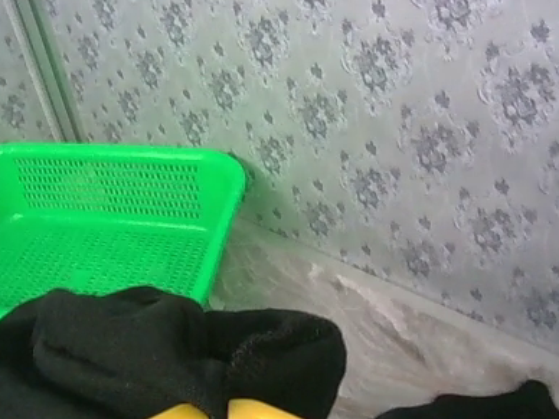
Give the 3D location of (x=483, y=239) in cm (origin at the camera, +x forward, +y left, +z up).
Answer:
(51.5, -17.7, -2.7)

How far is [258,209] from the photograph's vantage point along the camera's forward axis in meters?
0.681

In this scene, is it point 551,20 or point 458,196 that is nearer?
point 551,20

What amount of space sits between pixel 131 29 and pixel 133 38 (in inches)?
0.41

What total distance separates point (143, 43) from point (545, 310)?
490mm

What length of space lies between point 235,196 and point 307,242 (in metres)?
0.136

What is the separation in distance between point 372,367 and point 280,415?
45.4cm

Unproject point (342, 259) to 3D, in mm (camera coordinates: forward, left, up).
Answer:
(645, -69, -57)

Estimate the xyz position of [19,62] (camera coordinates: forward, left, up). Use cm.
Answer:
(73.3, 35.5, 20.2)

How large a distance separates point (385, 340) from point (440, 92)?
0.230m

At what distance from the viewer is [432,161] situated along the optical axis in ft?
1.640

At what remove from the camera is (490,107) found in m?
0.443

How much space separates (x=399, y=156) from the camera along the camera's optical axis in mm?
516

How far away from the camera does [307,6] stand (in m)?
0.482

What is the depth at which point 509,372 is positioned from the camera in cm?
50.8

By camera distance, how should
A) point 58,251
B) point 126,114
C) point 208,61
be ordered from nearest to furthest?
point 208,61 → point 58,251 → point 126,114

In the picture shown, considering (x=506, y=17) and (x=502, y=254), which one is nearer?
(x=506, y=17)

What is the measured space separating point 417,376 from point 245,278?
0.200 metres

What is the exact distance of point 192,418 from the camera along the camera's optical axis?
0.269 feet

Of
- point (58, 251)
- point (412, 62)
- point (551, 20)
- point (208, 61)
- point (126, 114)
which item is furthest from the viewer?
point (126, 114)

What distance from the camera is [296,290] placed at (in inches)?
23.33

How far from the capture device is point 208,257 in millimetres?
500

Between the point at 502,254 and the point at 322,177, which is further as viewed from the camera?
the point at 322,177
